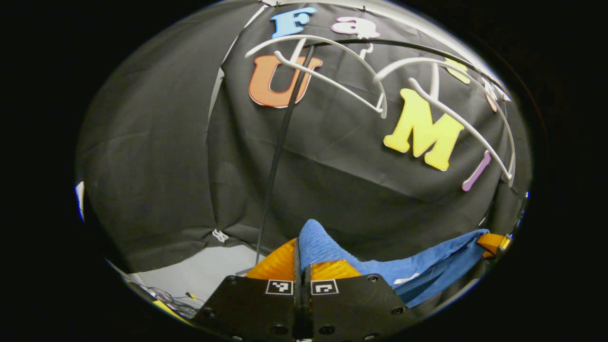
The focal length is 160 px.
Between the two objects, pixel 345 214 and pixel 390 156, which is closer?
pixel 390 156

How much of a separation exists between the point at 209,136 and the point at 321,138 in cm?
52.7

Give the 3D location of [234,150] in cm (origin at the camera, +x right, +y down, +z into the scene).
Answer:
(-31.9, -12.0, 64.5)

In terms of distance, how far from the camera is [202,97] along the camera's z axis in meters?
0.473

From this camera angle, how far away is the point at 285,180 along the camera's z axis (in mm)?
609

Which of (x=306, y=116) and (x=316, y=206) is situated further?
(x=316, y=206)

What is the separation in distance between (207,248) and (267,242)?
415mm

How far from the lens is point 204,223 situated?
709 mm

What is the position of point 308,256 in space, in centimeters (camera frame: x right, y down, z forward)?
(0.4, 7.1, 9.9)

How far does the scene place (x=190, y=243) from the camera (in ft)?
2.144

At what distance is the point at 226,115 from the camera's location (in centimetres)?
59.5

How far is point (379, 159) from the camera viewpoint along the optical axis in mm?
495

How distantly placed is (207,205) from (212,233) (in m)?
0.230

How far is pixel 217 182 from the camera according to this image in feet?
2.267

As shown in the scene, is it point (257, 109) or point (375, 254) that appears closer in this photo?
point (257, 109)

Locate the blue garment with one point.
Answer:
(422,270)

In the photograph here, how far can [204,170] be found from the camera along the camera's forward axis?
63.6cm

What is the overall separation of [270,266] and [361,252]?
2.595 feet
